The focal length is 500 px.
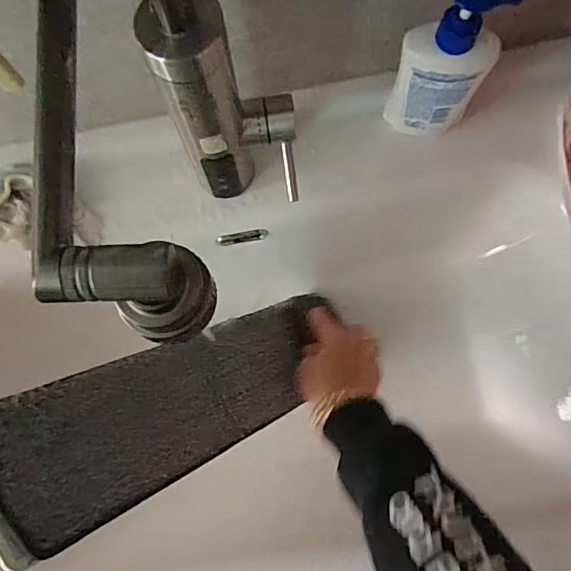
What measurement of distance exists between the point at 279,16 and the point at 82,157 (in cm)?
22.2

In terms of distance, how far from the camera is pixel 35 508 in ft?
0.968

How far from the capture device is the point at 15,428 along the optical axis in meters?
0.315

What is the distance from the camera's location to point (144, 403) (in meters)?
0.374

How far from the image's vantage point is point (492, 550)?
312 mm

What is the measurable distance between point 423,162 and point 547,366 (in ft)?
0.806

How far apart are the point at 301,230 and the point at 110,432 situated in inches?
11.40

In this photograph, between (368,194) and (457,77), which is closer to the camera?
(457,77)

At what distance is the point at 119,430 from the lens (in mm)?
350

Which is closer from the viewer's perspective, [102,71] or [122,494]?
[122,494]

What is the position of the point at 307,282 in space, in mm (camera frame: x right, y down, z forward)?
(25, -3, 580)

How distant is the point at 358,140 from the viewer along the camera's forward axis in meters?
0.524

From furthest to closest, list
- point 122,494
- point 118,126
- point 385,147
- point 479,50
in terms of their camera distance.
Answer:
1. point 385,147
2. point 118,126
3. point 479,50
4. point 122,494

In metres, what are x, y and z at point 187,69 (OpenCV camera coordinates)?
(-0.065, -0.142, 0.339)

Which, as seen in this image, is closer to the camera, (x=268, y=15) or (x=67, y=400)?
(x=67, y=400)

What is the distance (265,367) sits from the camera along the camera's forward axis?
47.9 cm

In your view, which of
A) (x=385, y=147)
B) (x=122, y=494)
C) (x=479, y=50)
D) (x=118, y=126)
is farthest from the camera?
(x=385, y=147)

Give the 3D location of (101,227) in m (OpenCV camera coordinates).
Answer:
(-0.186, -0.057, 0.507)

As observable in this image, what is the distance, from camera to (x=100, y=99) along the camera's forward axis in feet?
1.515

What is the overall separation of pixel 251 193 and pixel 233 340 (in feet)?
0.487

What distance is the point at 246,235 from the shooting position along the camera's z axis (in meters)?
0.520

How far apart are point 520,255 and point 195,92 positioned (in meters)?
0.362

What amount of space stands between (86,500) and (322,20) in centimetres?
42.6
